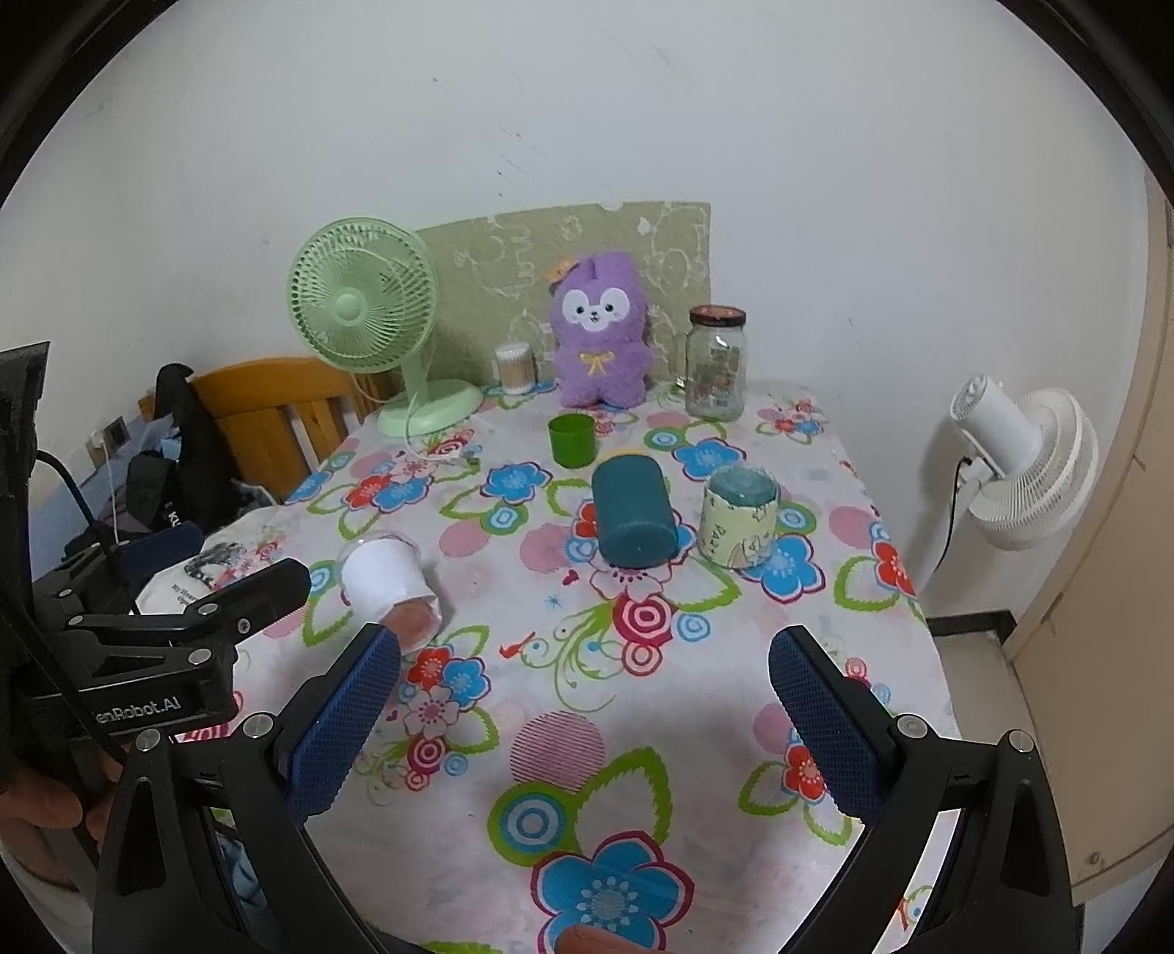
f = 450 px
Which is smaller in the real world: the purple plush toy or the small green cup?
The small green cup.
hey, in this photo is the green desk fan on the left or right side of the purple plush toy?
Left.
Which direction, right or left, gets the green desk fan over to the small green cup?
Right.
